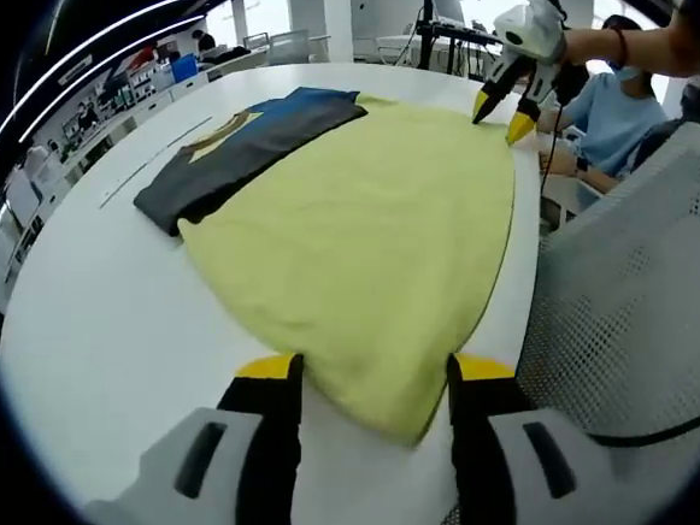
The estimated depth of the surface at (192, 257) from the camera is 0.18 m.
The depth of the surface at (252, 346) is 0.13 m.
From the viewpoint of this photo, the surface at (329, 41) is 2.85 m away.
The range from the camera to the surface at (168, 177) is 0.26 m.
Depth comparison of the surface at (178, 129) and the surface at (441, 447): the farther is the surface at (178, 129).
